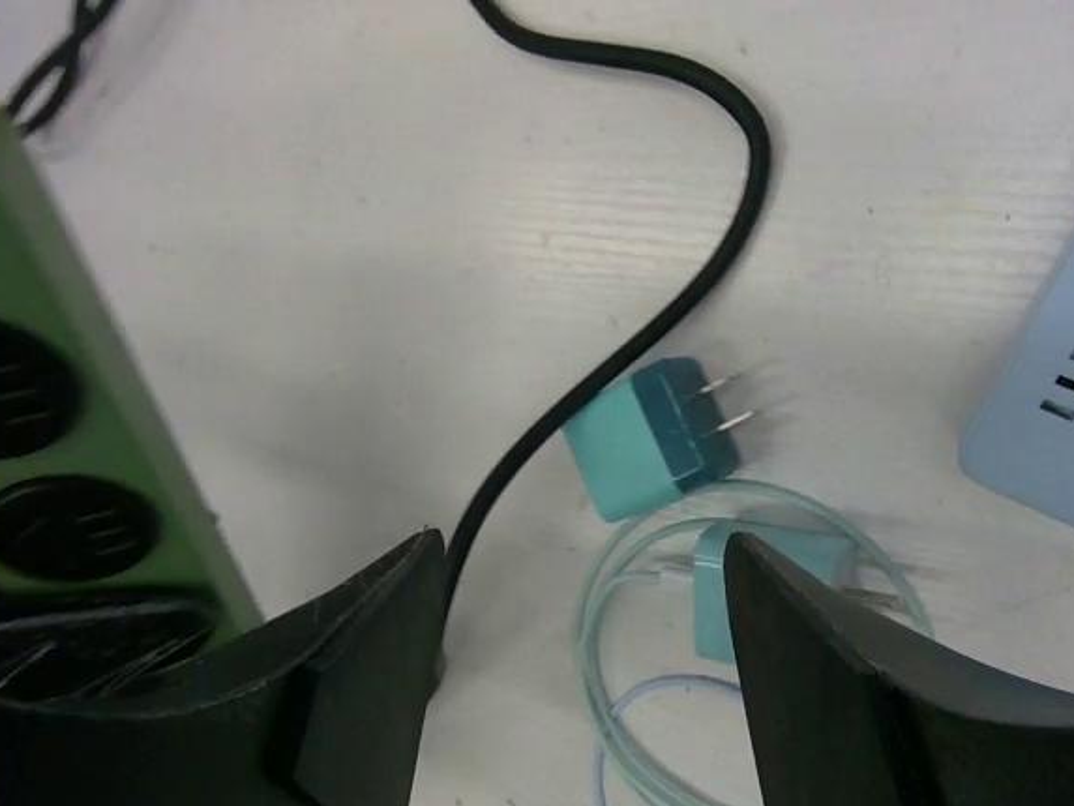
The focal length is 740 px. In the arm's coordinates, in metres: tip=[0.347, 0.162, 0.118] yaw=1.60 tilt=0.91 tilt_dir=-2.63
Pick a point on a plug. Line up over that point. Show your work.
Plug: at (653, 441)
Where the gripper would land: (753, 487)
Gap right in the image ≈ -0.023 m
Gap up in the image ≈ 0.017 m
Image right, in the arm's axes = (cos(yaw), sin(yaw)) = (cos(1.60), sin(1.60)) = (-0.029, 1.000)
Image up, in the arm's axes = (-sin(yaw), cos(yaw)) = (-1.000, -0.029)
Move = gap right × image right + gap up × image up = -0.023 × (-0.029, 1.000) + 0.017 × (-1.000, -0.029) = (-0.016, -0.023) m
Goal = tip + move = (0.347, 0.162) + (-0.016, -0.023) = (0.331, 0.139) m
Length of the move = √((-0.016)² + (-0.023)²) = 0.028 m
Lined up to begin with (within 0.02 m)? 0.028 ≥ 0.02, so no
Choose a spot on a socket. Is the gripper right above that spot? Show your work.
Socket: at (1073, 435)
Where the gripper would land: (753, 487)
Gap right in the image ≈ 0.086 m
Gap up in the image ≈ 0.022 m
Image right, in the arm's axes = (cos(yaw), sin(yaw)) = (cos(1.60), sin(1.60)) = (-0.029, 1.000)
Image up, in the arm's axes = (-sin(yaw), cos(yaw)) = (-1.000, -0.029)
Move = gap right × image right + gap up × image up = 0.086 × (-0.029, 1.000) + 0.022 × (-1.000, -0.029) = (-0.024, 0.085) m
Goal = tip + move = (0.347, 0.162) + (-0.024, 0.085) = (0.323, 0.247) m
Length of the move = √((-0.024)² + 0.085²) = 0.088 m
Lined up (within 0.02 m)? 0.088 ≥ 0.02, so no
